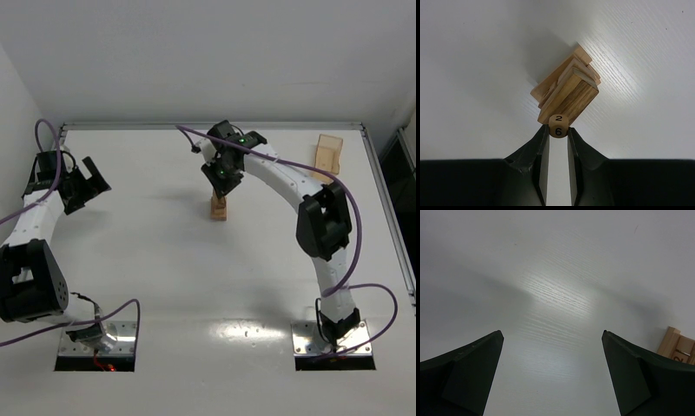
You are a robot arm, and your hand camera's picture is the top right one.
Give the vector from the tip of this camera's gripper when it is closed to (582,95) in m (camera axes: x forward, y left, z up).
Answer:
(0.003, -0.022, 0.030)

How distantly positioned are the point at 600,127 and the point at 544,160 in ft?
0.644

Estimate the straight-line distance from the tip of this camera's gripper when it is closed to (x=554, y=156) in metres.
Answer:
0.165

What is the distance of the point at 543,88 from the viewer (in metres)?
0.214

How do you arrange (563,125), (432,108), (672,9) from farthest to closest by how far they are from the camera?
(432,108), (672,9), (563,125)

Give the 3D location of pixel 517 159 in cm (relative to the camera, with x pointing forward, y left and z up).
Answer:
(7.5, 1.9, -2.4)

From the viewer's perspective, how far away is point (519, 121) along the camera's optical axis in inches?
10.65

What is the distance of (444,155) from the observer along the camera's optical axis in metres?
0.311

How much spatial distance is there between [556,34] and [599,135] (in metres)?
0.166

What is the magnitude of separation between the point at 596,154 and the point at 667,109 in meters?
0.218

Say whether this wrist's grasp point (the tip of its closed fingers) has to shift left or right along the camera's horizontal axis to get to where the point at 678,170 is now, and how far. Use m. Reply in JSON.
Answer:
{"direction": "right", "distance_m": 0.026}

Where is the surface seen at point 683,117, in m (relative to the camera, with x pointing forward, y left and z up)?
(0.252, -0.184, -0.018)

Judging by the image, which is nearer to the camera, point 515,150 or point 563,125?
point 563,125

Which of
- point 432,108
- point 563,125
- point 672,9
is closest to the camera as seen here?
point 563,125

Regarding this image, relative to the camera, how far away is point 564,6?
0.648ft

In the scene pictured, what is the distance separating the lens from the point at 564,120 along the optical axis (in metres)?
0.139

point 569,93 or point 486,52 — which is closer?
point 569,93

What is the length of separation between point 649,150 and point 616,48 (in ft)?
0.592

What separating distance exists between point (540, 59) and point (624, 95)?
0.426ft

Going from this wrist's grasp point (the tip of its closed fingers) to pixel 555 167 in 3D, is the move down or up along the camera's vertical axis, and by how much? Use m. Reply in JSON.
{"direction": "down", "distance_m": 0.093}

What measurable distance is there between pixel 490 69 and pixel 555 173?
0.704ft

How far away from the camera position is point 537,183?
6.1 centimetres

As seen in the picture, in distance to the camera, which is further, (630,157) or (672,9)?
(630,157)

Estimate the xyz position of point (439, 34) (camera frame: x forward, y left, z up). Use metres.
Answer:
(0.218, 0.158, 0.092)

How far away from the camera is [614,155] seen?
29.0 centimetres

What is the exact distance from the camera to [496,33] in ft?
0.703

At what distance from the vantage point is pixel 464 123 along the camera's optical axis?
0.909 ft
